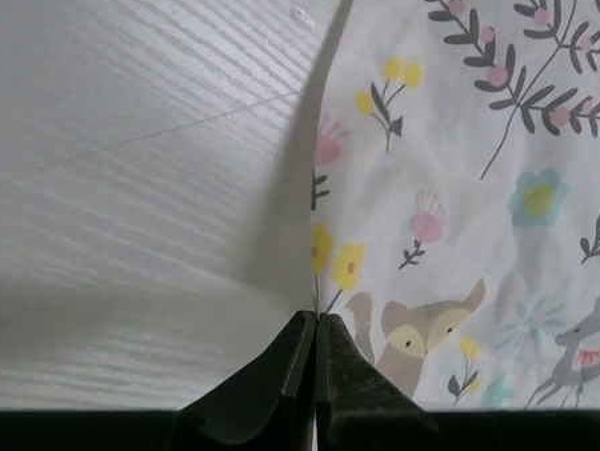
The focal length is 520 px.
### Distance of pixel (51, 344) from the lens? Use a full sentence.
Along the camera's viewing axis, pixel (51, 344) is 13.8 cm out.

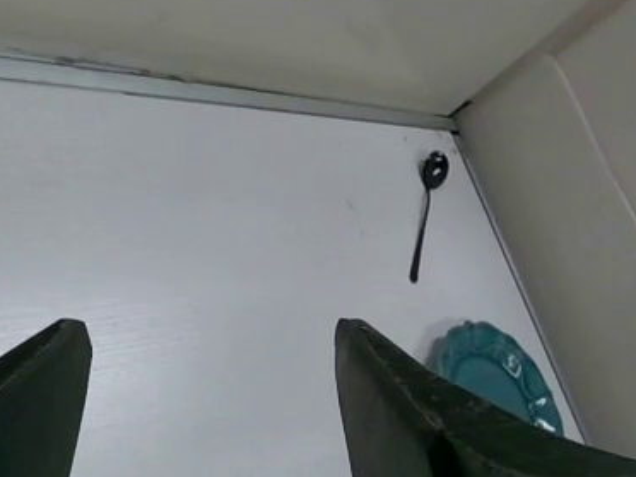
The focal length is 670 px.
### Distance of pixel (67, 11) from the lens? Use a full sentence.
Along the camera's viewing axis, pixel (67, 11) is 53.8 cm out.

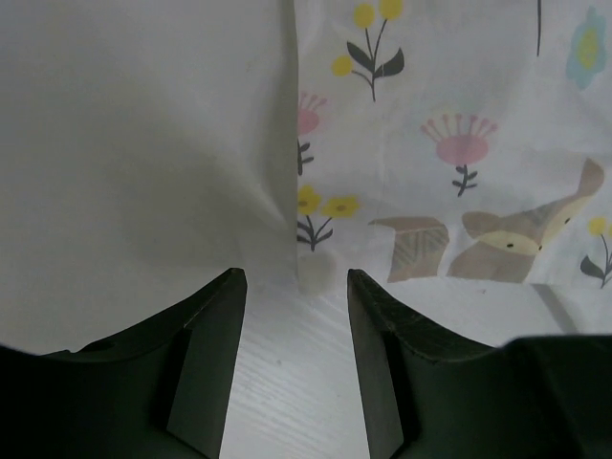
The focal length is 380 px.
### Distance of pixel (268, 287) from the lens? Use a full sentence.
Along the camera's viewing axis, pixel (268, 287) is 16.0 cm out.

